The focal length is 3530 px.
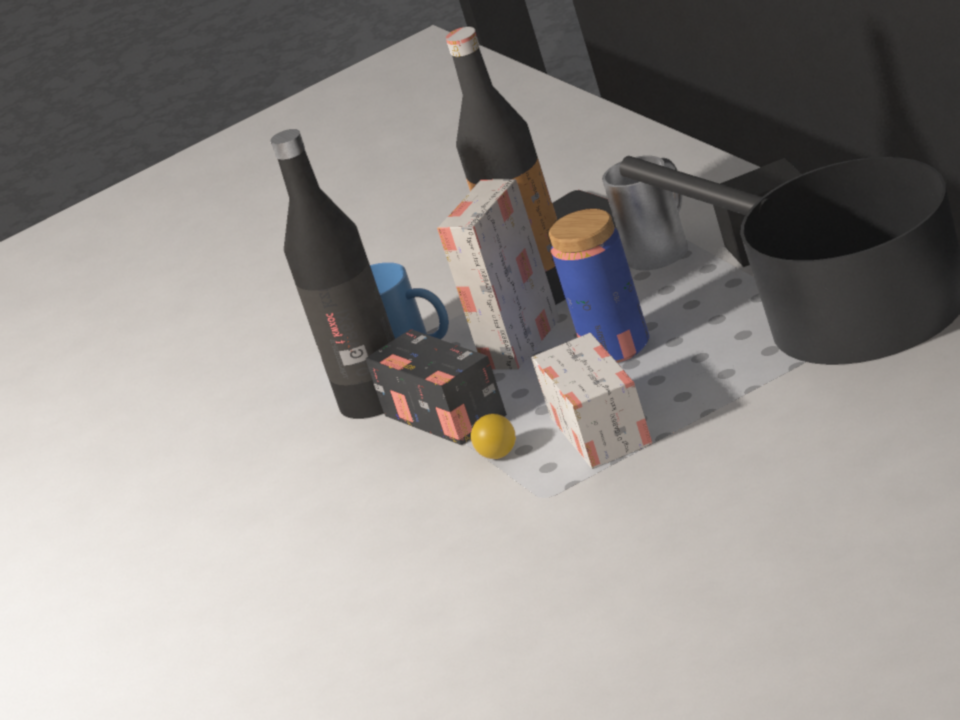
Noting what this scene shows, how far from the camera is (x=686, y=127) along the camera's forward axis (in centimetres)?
434.4

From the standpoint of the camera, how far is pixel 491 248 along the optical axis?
3465mm

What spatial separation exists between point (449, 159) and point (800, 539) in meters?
1.033

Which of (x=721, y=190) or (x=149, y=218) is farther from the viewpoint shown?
(x=149, y=218)

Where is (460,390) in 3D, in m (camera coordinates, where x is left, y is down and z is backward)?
(0.019, 0.029, -3.392)

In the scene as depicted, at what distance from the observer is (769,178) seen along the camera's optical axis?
11.679 ft

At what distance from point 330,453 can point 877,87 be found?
81.0 cm

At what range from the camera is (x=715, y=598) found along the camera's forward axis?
3.047m

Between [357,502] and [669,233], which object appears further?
[669,233]

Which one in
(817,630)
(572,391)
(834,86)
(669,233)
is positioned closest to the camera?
(817,630)

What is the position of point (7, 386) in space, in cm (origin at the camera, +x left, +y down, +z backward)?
(51.0, 2.9, -380.8)

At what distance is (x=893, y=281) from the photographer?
3.290 metres

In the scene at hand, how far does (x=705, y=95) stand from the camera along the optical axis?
4.256m

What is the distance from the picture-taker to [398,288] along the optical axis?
139.41 inches

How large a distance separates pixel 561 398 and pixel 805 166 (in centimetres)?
90.4

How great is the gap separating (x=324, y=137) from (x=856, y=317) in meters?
1.025

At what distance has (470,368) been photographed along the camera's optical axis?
11.134 feet
